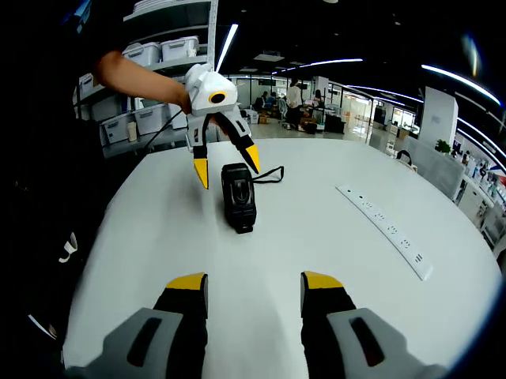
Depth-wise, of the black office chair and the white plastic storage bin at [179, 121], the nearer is the white plastic storage bin.
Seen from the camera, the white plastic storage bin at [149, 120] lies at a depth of 1070 millimetres.
